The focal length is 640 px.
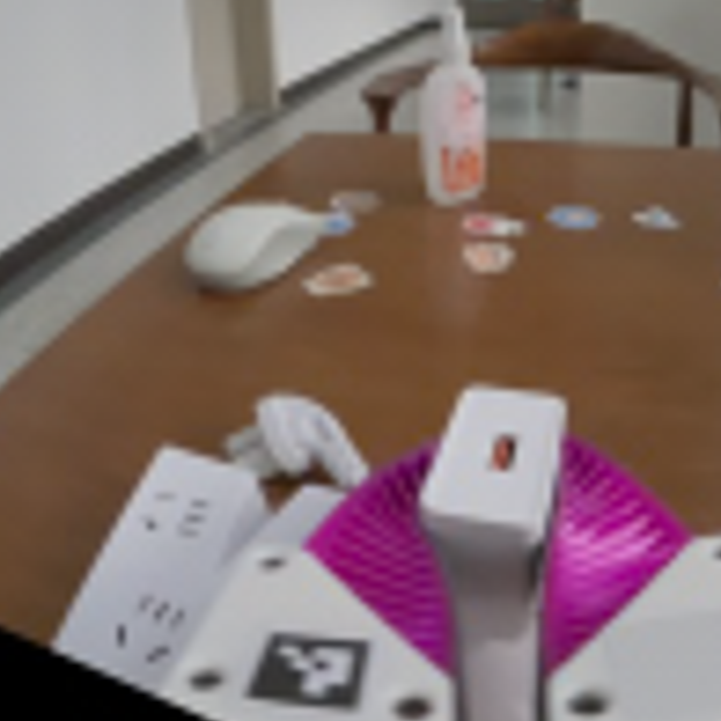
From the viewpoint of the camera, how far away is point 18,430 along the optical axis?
0.300m

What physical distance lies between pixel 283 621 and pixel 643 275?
349 mm

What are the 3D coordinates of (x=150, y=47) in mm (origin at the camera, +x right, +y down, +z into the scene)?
(-973, -1283, 2478)

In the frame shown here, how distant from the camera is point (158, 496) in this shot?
22.0cm

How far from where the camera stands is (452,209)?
0.484m

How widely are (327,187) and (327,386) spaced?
0.910ft

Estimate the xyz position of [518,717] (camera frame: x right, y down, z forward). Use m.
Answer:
(0.036, 0.101, 0.152)

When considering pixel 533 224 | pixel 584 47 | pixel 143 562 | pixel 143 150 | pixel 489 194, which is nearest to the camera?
pixel 143 562

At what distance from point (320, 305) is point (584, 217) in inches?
8.42

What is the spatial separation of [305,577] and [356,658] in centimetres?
2.1

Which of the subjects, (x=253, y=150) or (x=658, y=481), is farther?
(x=253, y=150)

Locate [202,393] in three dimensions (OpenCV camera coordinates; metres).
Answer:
(-0.081, 0.020, 0.324)

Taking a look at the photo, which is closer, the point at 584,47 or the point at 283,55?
the point at 584,47

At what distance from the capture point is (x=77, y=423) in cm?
30.7

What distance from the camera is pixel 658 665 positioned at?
74 millimetres

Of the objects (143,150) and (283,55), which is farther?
(283,55)

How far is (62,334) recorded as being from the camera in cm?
37.6

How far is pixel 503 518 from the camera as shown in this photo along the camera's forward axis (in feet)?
0.385

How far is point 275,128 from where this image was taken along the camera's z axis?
335.3 cm

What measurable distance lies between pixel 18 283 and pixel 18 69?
0.715m

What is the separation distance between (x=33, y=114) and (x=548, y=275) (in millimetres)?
2152

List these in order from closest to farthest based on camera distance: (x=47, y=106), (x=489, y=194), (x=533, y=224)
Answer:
(x=533, y=224), (x=489, y=194), (x=47, y=106)

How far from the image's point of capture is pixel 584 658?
7.9 centimetres
